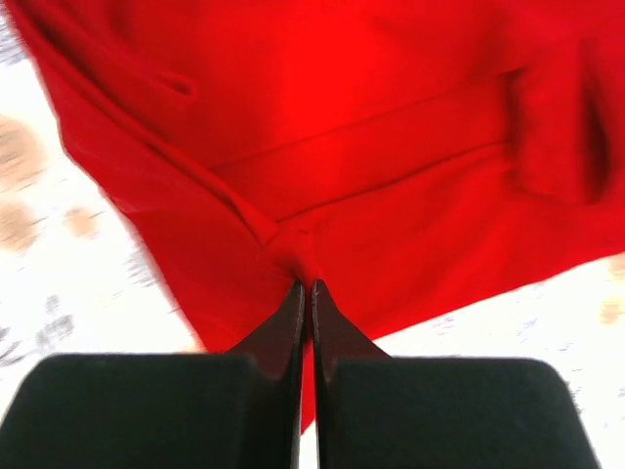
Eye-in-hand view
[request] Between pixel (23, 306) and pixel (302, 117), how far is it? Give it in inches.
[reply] approx. 7.9 inches
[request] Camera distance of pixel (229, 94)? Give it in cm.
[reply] approx. 21.3 centimeters
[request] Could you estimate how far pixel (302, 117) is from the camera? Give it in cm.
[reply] approx. 22.5 centimeters
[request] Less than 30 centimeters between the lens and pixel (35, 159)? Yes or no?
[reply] yes
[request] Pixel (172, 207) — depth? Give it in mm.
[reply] approx. 174 millimeters
